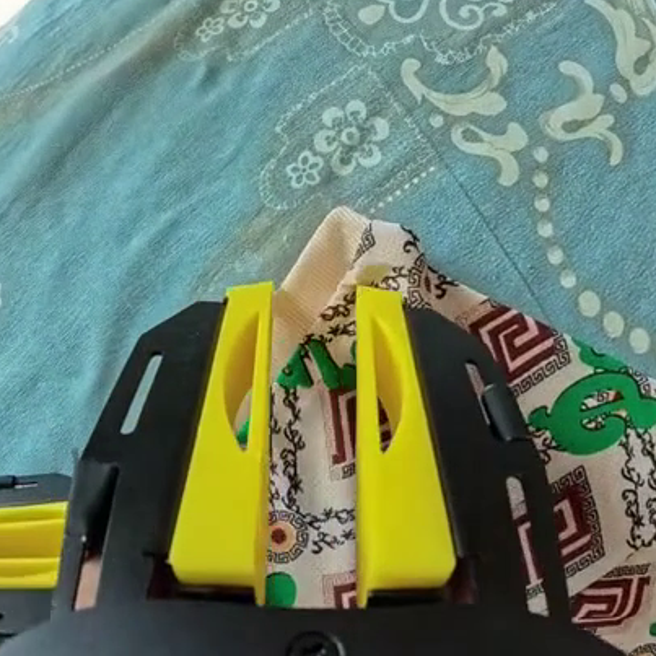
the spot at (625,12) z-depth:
21.3 cm
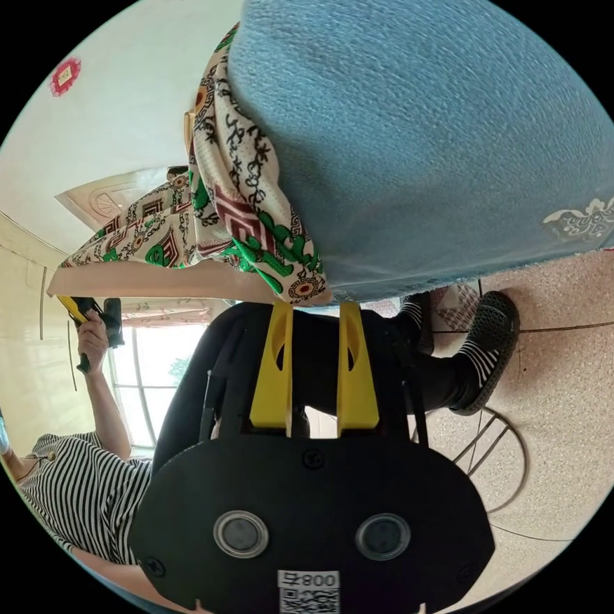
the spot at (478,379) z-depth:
28.5 cm
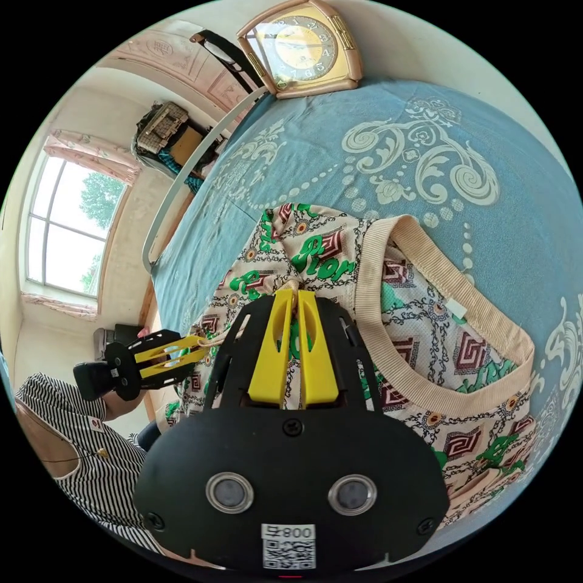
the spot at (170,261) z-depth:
56.1 cm
